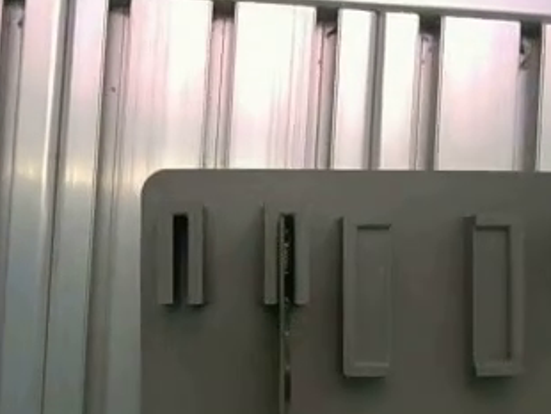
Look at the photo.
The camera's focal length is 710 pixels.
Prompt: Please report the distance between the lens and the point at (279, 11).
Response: 0.279 m.

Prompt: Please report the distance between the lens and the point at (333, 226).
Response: 0.260 m.

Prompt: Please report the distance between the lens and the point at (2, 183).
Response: 0.267 m.

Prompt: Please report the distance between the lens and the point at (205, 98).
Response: 0.274 m.

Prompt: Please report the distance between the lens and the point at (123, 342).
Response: 0.261 m.

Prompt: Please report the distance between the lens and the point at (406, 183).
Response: 0.265 m.

